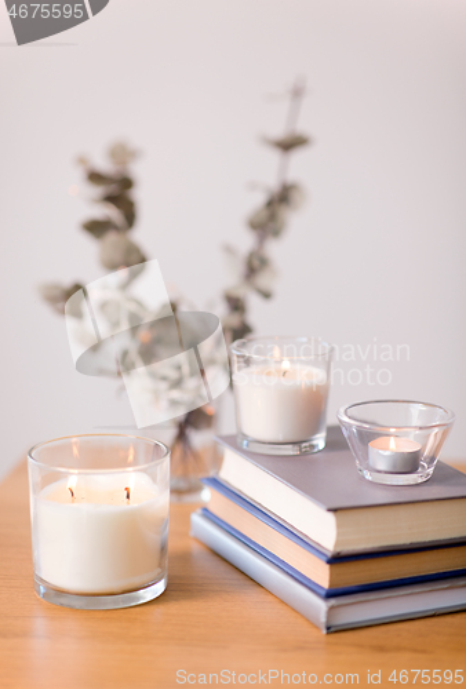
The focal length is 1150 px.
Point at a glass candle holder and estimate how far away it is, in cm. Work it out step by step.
Pixel: (99, 520)
Edges: (98, 608), (99, 434)
Apparent span = √((99 - 98)² + (608 - 434)²) = 174 px
Actual span ≈ 12.0 cm
Depth = focal length · actual span / apparent span = 1150 · 12.0 / 174 = 79.3 cm
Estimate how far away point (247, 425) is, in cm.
90.7
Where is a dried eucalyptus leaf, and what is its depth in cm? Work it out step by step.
Pixel: (288, 141)
Edges: (266, 142), (309, 139)
Apparent span = √((309 - 266)² + (142 - 139)²) = 43 px
Actual span ≈ 3.9 cm
Depth = focal length · actual span / apparent span = 1150 · 3.9 / 43 = 104.3 cm
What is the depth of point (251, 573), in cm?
84.9
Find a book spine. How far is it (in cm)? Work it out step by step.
Pixel: (261, 571)
Edges: (190, 520), (327, 627)
Apparent span = √((327 - 190)² + (627 - 520)²) = 174 px
Actual span ≈ 12.6 cm
Depth = focal length · actual span / apparent span = 1150 · 12.6 / 174 = 83.3 cm
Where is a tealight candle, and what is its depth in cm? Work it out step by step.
Pixel: (394, 455)
Edges: (370, 452), (419, 456)
Apparent span = √((419 - 370)² + (456 - 452)²) = 49 px
Actual span ≈ 3.5 cm
Depth = focal length · actual span / apparent span = 1150 · 3.5 / 49 = 82.1 cm
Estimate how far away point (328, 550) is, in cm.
76.3
